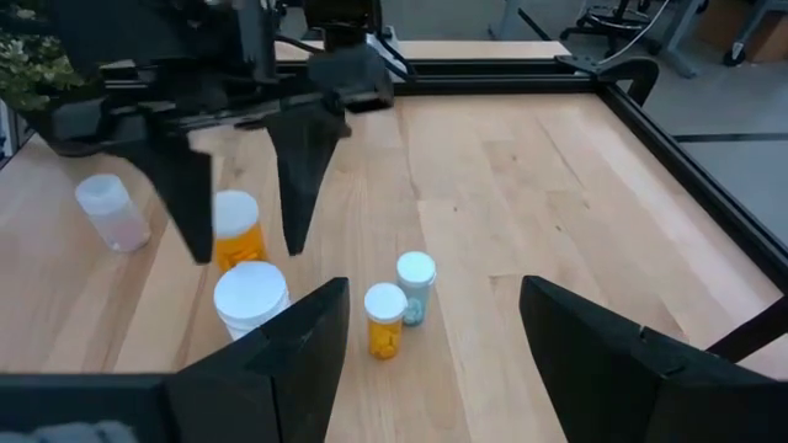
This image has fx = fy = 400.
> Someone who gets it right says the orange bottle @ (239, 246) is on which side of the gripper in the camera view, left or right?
Left.
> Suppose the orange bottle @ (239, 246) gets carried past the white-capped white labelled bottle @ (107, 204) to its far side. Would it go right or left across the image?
Left.
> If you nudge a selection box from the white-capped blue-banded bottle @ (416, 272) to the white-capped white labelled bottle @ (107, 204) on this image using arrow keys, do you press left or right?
Left.
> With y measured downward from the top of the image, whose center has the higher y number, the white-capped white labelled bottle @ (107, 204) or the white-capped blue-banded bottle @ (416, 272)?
The white-capped blue-banded bottle.
